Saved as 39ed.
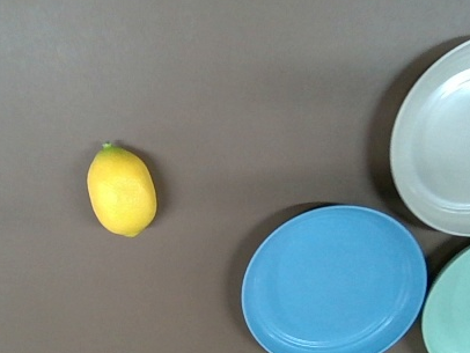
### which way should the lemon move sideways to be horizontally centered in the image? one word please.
Right

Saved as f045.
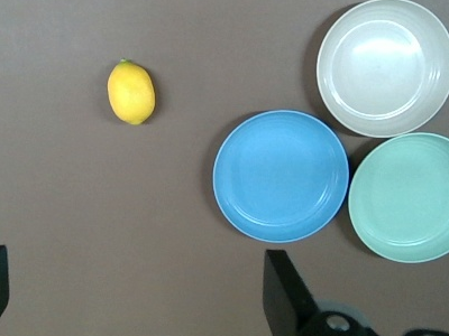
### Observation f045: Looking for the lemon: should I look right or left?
Left

